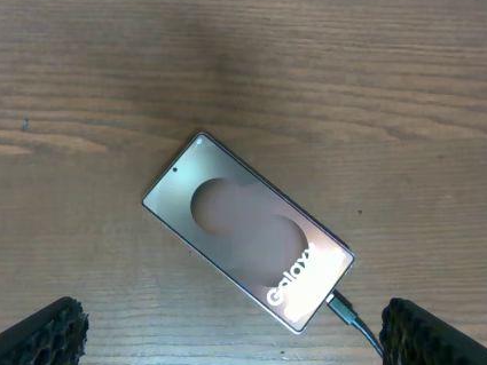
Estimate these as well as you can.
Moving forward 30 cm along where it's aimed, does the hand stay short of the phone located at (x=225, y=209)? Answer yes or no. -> no
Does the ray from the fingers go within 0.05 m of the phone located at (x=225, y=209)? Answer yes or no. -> no
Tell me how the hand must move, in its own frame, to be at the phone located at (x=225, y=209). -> left: 0.9 cm, then down: 7.2 cm, then forward: 18.6 cm
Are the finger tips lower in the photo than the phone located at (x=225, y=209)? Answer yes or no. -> yes
